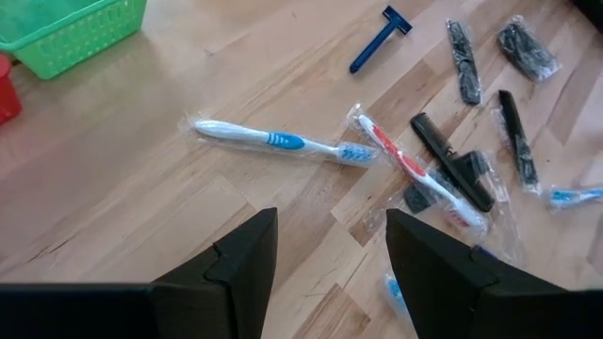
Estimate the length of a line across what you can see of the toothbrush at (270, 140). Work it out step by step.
Actual size ~ 16.2 cm
Edges: (195, 127), (375, 158)
Apparent size = sqrt((375 - 195)**2 + (158 - 127)**2) = 183 px
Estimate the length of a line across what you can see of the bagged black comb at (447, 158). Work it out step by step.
Actual size ~ 12.7 cm
Edges: (414, 116), (488, 210)
Apparent size = sqrt((488 - 414)**2 + (210 - 116)**2) = 120 px
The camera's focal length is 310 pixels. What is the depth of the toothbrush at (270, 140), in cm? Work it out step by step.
Depth = focal length * actual size / apparent size = 310 * 16.2 / 183 = 27.4 cm
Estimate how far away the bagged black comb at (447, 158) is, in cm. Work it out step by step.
Depth = focal length * actual size / apparent size = 310 * 12.7 / 120 = 32.8 cm
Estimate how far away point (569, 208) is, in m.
0.378
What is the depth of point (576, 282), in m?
0.346
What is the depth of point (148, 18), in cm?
27.1
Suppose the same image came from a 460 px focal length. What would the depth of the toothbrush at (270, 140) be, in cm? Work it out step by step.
Depth = focal length * actual size / apparent size = 460 * 16.2 / 183 = 40.7 cm
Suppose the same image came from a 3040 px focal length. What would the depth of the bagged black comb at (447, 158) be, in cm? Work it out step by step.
Depth = focal length * actual size / apparent size = 3040 * 12.7 / 120 = 321.7 cm
